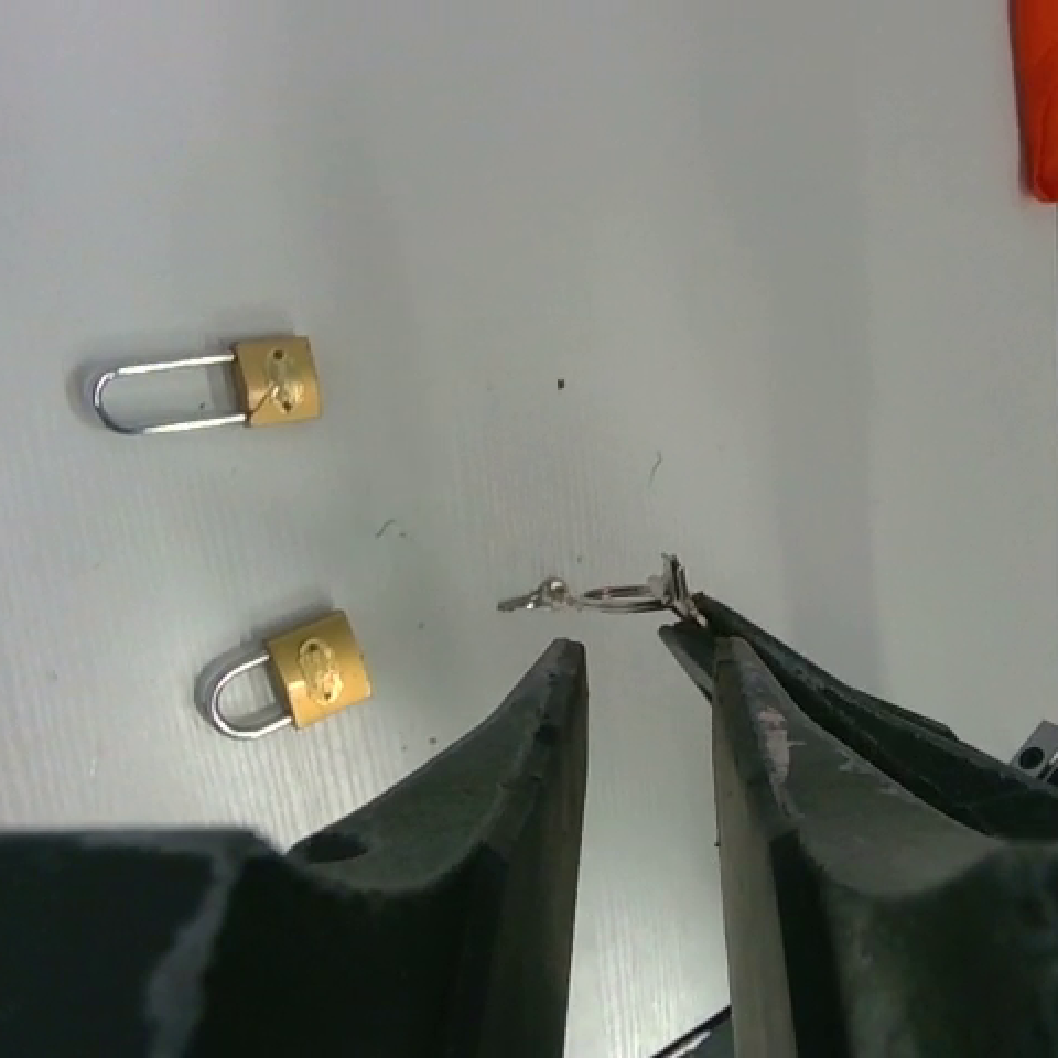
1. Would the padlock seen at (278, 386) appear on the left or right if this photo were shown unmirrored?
left
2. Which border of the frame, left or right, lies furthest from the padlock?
right
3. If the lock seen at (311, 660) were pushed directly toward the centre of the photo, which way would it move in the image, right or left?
right
